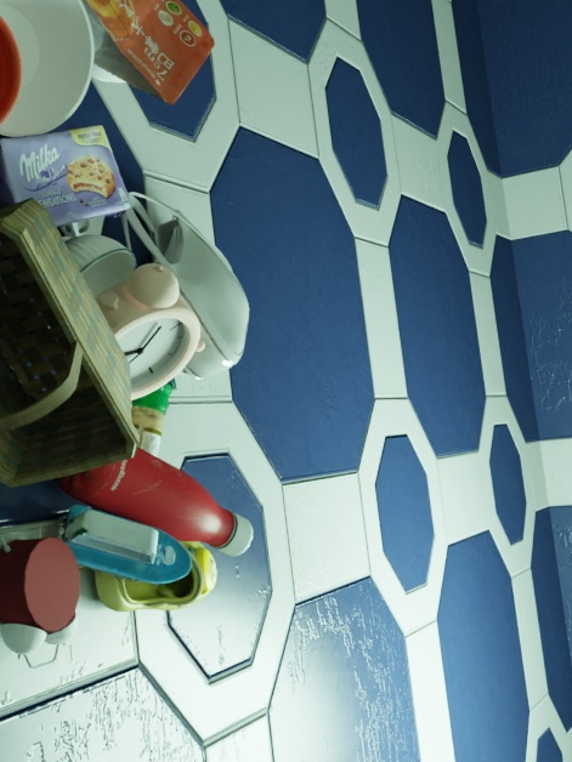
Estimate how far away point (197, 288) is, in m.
1.245
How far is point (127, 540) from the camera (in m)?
1.055
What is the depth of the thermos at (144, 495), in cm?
114.2
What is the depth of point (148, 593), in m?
1.136
